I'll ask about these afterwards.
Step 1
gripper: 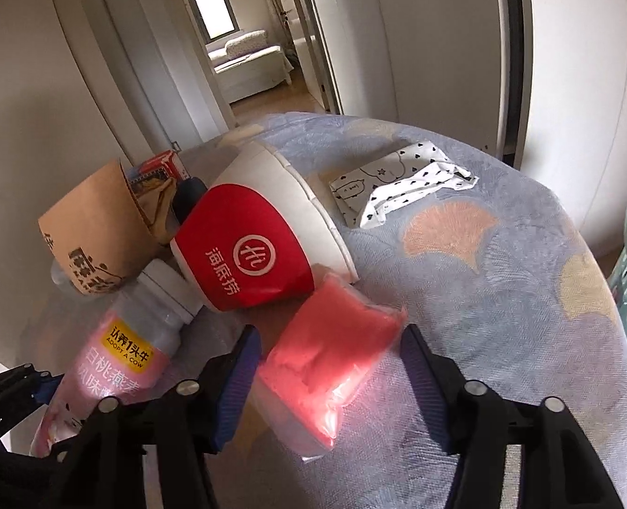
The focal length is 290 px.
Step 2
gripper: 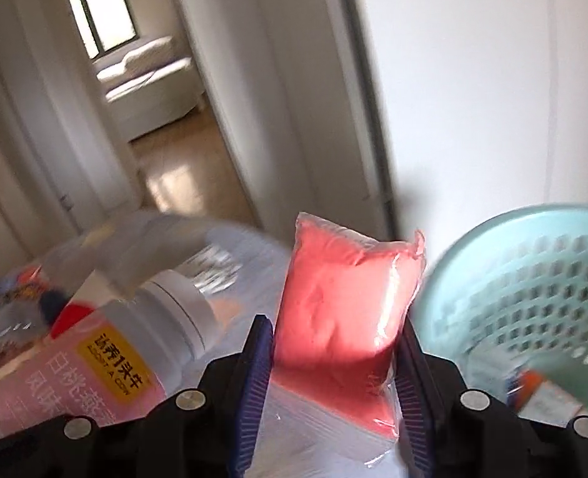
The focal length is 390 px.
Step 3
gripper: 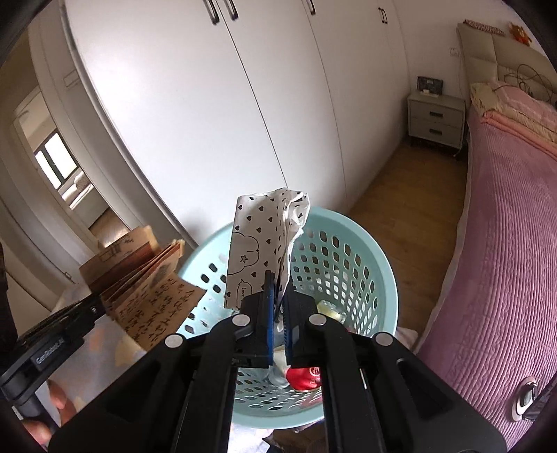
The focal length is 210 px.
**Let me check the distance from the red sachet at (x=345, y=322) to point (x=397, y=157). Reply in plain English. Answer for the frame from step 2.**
About 44.2 cm apart.

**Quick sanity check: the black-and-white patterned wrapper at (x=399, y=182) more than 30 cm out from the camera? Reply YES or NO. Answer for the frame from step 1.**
NO

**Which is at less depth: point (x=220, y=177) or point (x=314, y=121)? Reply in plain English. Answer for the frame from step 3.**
Should be point (x=220, y=177).

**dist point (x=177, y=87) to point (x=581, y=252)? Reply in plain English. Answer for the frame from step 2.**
That's roughly 374.0 cm.

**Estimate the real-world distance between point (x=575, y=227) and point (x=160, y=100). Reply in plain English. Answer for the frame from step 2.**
About 375.4 cm.

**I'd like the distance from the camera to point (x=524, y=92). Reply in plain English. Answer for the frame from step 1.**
It's about 28.4 cm away.

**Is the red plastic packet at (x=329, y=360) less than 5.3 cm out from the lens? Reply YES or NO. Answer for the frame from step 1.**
NO

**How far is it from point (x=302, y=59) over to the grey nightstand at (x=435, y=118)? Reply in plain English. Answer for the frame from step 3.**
The distance is about 127.4 cm.

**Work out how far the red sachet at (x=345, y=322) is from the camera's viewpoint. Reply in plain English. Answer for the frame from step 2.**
Estimated at 11.1 cm.

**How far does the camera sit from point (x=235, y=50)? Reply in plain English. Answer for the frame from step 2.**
Somewhere near 91.3 cm.

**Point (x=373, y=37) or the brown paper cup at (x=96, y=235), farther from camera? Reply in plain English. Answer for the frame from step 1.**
Point (x=373, y=37) is more distant.

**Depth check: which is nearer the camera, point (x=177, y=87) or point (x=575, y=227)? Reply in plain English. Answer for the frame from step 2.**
Point (x=575, y=227) is closer to the camera.

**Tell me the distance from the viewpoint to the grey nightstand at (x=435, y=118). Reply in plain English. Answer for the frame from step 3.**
Approximately 114.9 cm.

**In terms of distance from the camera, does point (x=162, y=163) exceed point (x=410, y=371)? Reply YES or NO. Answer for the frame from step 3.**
YES

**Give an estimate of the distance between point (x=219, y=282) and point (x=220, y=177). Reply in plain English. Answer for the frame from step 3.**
Around 31.1 cm.

